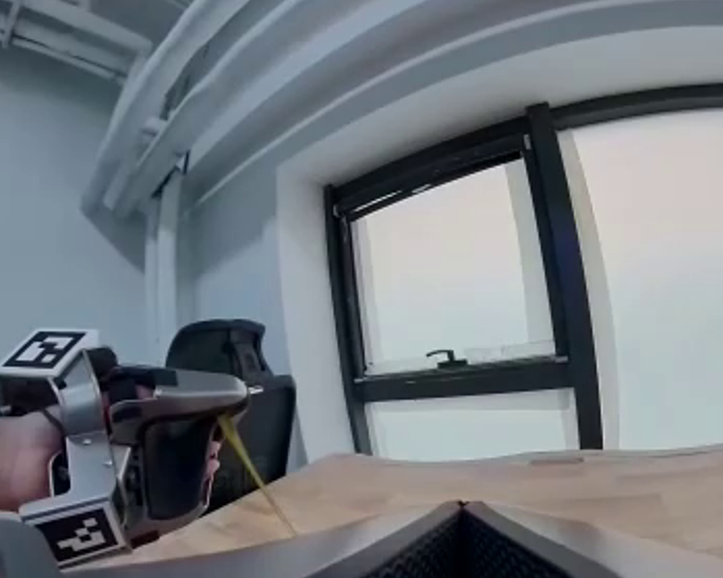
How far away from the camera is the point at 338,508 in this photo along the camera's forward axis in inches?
21.07

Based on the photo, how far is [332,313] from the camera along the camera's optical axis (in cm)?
129.4

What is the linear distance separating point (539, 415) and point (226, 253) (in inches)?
54.83

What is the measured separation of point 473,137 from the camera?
3.415 ft

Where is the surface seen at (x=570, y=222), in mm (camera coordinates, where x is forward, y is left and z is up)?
(772, -584, 217)

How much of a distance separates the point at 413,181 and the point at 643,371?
1039mm

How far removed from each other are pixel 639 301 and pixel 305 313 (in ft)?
3.692

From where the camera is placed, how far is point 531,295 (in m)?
0.903

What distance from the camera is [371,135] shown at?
109.5 centimetres

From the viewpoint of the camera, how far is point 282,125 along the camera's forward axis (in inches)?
50.88

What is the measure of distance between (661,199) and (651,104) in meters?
0.333

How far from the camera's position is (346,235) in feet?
4.439

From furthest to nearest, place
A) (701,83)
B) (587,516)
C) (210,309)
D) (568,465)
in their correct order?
(210,309) → (701,83) → (568,465) → (587,516)

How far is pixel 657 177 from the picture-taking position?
0.675 m

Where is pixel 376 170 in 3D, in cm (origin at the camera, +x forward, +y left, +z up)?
(130.0, -4.3, 48.2)

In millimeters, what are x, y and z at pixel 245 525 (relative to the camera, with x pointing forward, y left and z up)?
(527, 257, -434)

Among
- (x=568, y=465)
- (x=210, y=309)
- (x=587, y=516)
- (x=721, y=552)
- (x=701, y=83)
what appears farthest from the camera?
(x=210, y=309)

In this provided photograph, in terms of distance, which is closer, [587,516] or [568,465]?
[587,516]

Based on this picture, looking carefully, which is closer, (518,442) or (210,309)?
(518,442)

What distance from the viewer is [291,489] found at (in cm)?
67.7

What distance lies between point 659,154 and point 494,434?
1.104 m

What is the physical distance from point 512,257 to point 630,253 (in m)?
0.383

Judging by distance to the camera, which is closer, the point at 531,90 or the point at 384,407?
the point at 531,90
